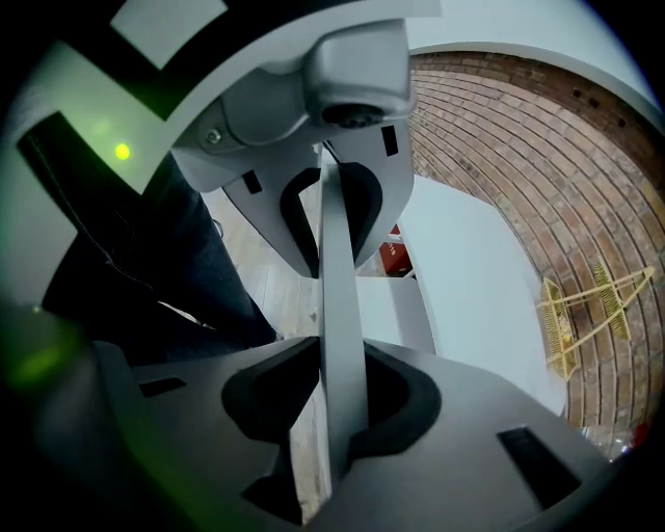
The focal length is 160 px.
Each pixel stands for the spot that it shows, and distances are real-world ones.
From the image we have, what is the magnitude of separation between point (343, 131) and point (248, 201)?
0.06 meters

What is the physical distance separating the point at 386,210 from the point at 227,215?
1.44 metres

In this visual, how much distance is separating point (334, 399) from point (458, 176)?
3.400 feet

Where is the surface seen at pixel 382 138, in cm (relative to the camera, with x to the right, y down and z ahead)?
(2.3, -5.9, 6.1)

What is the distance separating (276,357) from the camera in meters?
0.07

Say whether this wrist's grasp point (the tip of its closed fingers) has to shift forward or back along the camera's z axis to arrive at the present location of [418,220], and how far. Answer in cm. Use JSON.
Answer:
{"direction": "forward", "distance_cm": 16.9}

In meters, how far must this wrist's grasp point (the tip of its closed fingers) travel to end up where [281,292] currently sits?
0.85

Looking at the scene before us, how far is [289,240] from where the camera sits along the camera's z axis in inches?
3.81

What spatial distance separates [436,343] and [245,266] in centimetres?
104.0

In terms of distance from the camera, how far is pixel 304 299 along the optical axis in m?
0.89

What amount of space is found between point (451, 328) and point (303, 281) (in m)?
0.85

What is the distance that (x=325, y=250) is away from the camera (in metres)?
0.10

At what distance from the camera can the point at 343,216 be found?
0.362 feet

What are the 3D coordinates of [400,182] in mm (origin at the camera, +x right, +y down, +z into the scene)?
(37, -46, 78)

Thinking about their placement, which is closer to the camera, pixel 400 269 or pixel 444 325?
pixel 444 325

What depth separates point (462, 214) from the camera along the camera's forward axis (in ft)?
1.12

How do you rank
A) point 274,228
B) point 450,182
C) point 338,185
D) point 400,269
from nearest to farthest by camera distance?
point 274,228
point 338,185
point 450,182
point 400,269

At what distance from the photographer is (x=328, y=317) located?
0.08 meters

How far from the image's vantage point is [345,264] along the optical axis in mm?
97

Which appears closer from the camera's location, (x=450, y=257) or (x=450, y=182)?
(x=450, y=257)

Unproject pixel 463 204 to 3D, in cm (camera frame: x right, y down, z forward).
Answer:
(39.4, -18.3, 38.4)

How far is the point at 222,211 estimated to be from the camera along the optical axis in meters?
1.15

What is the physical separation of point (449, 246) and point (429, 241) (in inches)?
1.88

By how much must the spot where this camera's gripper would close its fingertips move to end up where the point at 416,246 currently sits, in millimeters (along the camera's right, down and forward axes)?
(140, -81, 133)

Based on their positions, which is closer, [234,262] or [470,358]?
[470,358]

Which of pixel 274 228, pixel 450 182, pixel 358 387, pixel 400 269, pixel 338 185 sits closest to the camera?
pixel 358 387

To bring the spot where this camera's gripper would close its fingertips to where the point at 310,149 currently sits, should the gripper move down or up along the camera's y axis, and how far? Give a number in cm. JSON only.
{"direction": "up", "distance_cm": 10.3}
